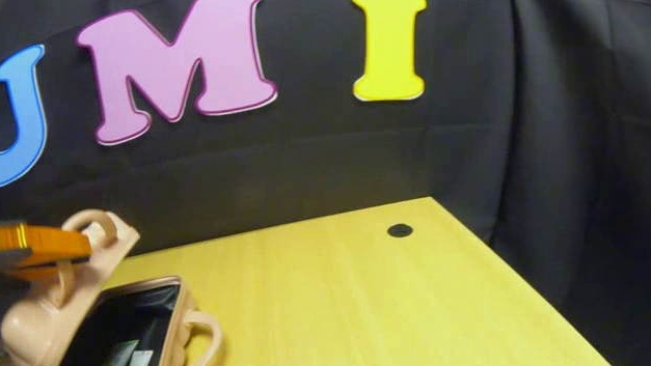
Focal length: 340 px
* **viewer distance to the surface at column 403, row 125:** 0.713 metres
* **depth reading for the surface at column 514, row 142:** 0.776 metres
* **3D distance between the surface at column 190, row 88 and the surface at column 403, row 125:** 0.444 metres
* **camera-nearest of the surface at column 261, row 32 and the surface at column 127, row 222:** the surface at column 261, row 32
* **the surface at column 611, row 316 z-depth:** 0.543 metres
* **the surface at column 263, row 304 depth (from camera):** 0.513 metres
